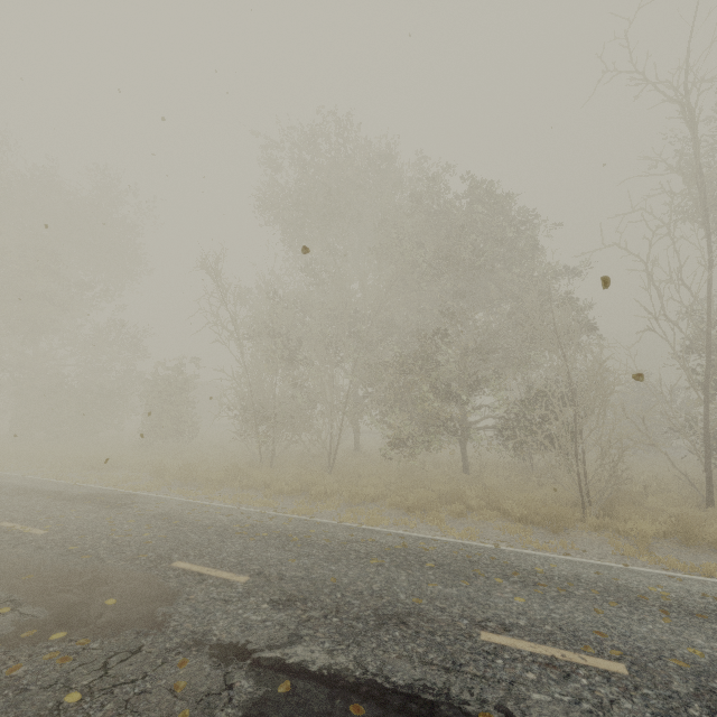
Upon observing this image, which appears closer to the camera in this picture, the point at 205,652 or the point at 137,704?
the point at 137,704

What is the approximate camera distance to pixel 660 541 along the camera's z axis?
878 centimetres

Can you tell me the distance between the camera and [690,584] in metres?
6.16

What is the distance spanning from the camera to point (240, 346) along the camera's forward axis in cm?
1608

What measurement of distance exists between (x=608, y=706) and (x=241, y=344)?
15.1m

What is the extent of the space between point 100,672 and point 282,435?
13175 mm

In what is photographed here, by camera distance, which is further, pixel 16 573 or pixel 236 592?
pixel 16 573

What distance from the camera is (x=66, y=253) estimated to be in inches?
925

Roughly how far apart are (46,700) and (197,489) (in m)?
9.79

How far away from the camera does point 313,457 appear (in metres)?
18.2

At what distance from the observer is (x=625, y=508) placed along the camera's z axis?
1036 centimetres

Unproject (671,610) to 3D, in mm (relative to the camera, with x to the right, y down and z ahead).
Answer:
(4545, 3650, 5203)

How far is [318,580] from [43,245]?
80.5ft

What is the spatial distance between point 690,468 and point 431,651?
21.9 metres

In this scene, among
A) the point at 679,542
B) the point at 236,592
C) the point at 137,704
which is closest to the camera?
the point at 137,704

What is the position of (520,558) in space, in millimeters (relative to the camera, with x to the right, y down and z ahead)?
(3170, 3916, 7020)

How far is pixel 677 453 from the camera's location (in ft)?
87.8

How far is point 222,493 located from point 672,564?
39.5ft

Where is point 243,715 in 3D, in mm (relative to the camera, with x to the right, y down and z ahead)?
(-1038, 3225, 3240)

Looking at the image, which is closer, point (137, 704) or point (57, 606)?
point (137, 704)

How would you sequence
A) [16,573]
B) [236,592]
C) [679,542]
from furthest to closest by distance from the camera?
[679,542]
[16,573]
[236,592]

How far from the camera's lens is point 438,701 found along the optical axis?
11.2 ft

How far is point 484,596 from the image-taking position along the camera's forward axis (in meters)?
5.38
